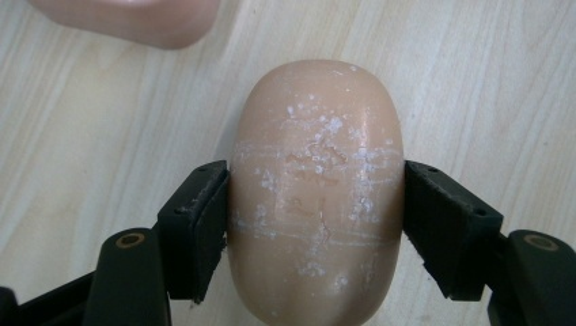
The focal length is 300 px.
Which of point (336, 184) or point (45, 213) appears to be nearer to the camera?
point (336, 184)

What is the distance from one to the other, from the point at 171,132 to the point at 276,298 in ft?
0.290

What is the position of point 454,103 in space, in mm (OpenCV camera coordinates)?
(74, -27, 131)

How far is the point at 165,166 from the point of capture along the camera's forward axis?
131 mm

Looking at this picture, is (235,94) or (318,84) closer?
(318,84)

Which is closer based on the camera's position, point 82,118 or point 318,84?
point 318,84

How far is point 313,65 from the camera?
0.289 feet

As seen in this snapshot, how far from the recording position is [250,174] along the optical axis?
0.082 m

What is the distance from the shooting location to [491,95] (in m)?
0.131

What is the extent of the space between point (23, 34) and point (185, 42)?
7.6 cm

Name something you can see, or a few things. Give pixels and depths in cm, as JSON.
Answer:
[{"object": "peach oval soap bar", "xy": [315, 190], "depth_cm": 7.8}]

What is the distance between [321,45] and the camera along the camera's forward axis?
13.3cm

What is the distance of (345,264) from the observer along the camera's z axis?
77 millimetres

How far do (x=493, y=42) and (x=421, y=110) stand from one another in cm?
4.6

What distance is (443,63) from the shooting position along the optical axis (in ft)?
0.434

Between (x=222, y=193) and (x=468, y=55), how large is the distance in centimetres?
12.5

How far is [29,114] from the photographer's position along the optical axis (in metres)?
0.133

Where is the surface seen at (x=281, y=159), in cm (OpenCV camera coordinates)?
(-0.2, -0.1, 7.9)
